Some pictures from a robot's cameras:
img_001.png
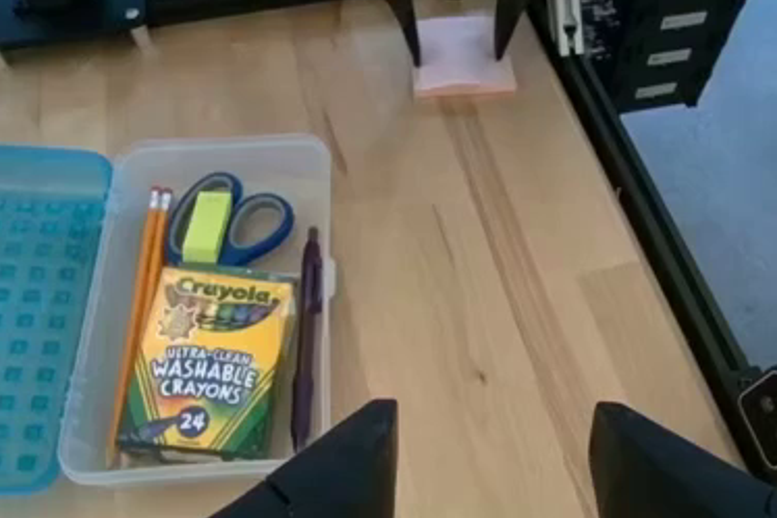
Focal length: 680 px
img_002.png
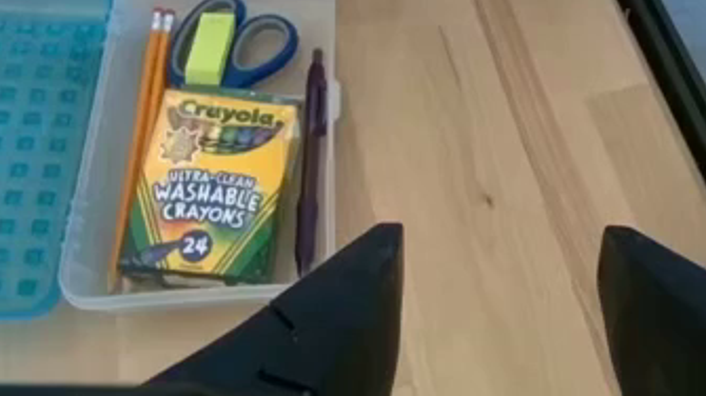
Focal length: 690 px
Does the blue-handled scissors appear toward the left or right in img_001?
left

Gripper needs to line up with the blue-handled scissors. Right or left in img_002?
left

